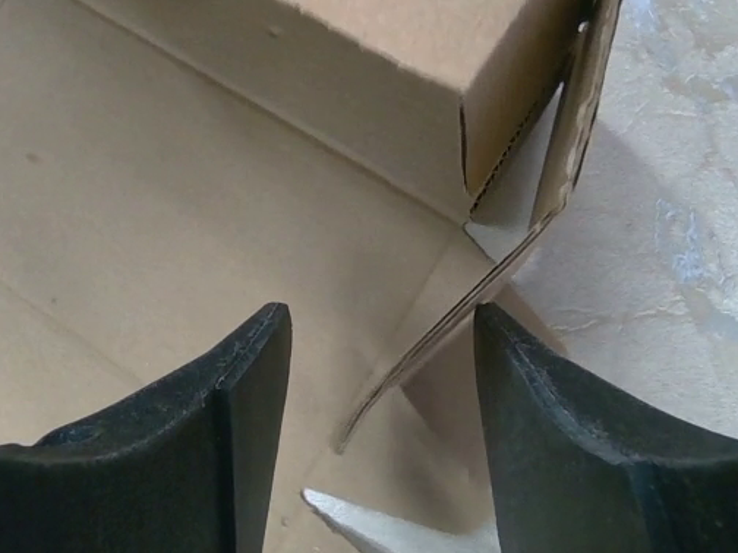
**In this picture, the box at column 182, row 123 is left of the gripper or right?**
left

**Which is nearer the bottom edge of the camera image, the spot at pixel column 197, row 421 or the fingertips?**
the spot at pixel column 197, row 421

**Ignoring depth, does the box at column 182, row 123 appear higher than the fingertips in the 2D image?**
yes

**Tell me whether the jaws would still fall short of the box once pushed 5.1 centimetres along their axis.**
yes

